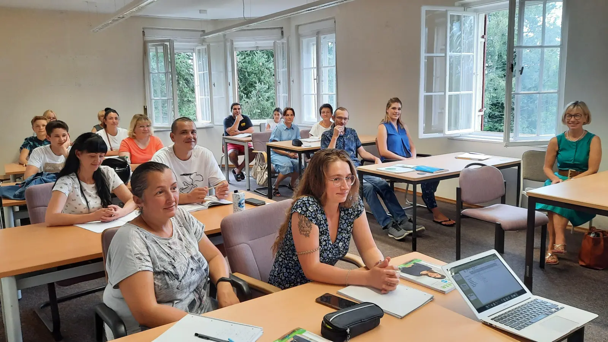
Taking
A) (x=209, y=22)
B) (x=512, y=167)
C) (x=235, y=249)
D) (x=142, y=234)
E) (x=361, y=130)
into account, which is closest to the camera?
(x=142, y=234)

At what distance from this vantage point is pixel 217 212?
2.71m

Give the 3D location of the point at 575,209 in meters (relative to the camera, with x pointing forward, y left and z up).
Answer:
(2.80, -1.67, -0.24)

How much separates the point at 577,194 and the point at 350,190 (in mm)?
1816

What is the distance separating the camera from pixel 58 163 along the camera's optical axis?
13.9 ft

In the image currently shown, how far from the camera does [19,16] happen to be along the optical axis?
7.09 metres

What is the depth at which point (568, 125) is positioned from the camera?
4.02 metres

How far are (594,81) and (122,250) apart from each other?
4625mm

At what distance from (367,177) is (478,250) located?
1.39 metres

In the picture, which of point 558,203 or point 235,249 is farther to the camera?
point 558,203

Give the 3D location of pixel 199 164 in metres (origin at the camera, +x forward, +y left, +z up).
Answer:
(3.28, 0.75, 0.05)

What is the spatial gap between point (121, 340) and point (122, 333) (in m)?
0.22

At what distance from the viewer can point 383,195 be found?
4.68 meters

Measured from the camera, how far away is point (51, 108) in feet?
24.6

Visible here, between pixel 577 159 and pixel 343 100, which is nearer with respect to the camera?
pixel 577 159

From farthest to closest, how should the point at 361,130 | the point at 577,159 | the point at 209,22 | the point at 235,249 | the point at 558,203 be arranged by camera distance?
the point at 209,22 → the point at 361,130 → the point at 577,159 → the point at 558,203 → the point at 235,249

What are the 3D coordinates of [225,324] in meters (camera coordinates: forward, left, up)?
(1.38, 0.24, -0.47)

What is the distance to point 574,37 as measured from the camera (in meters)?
4.54

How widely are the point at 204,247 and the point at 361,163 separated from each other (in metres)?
3.92

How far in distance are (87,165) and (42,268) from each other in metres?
0.83

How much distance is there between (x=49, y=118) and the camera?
6.16 meters

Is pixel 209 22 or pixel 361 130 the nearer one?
pixel 361 130

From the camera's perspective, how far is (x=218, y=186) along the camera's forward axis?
9.80 ft
